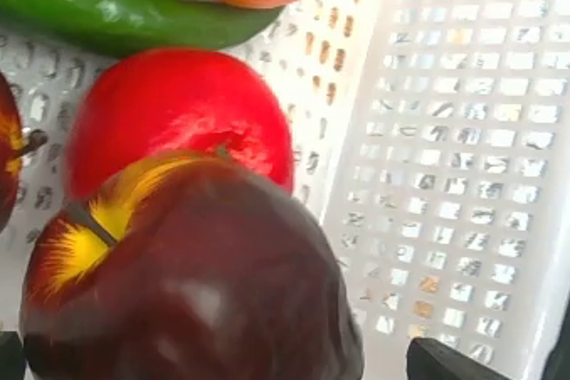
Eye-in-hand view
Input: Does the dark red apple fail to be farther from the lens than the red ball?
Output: yes
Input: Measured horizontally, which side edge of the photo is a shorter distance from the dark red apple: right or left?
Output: left
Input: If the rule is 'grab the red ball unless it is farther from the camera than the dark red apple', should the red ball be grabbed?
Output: no
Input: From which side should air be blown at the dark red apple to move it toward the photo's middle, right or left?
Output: left
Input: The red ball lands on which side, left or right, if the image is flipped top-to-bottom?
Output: left
